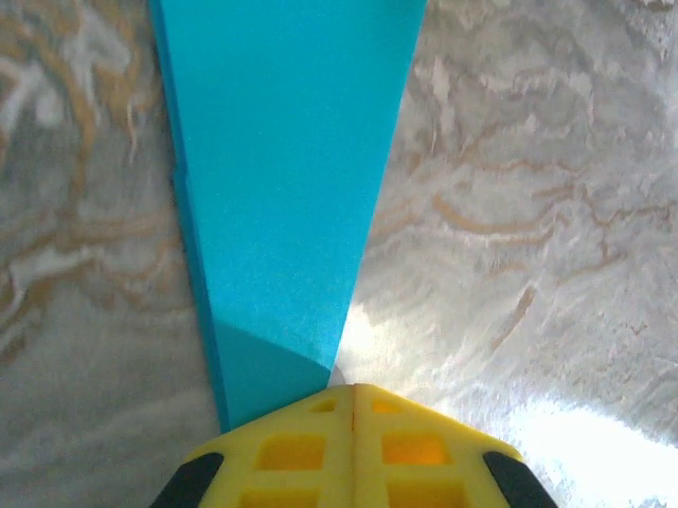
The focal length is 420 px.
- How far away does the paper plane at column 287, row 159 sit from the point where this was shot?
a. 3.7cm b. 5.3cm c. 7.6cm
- c.
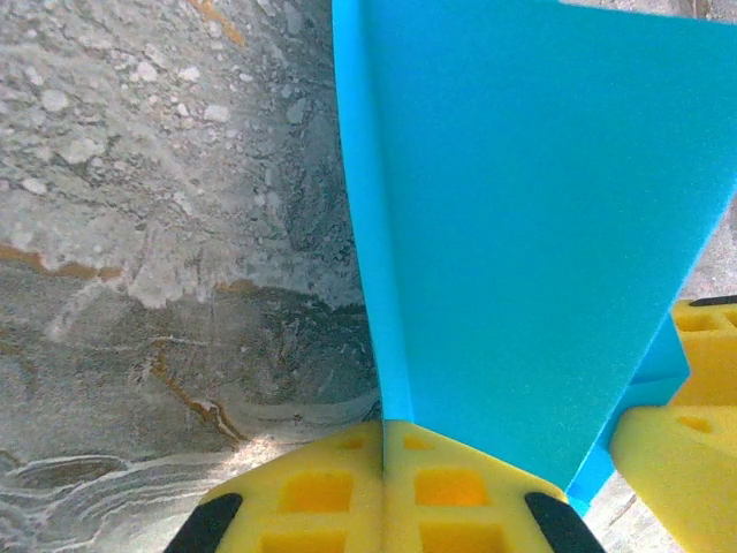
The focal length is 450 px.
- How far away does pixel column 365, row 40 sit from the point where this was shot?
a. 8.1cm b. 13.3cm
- a.
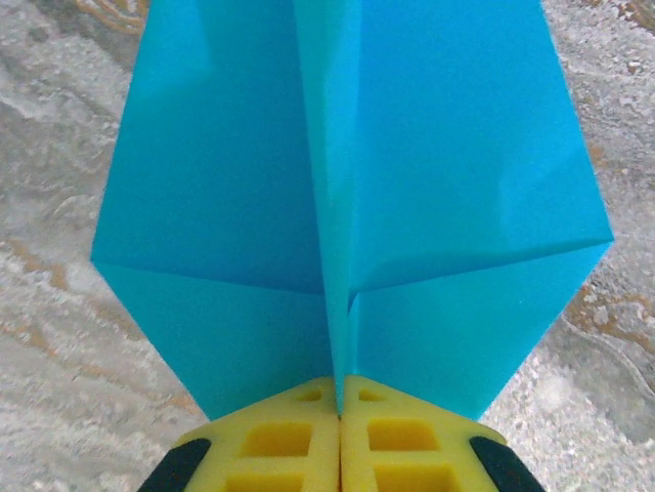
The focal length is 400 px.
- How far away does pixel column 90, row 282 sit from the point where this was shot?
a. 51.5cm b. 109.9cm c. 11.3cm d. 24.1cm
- c.
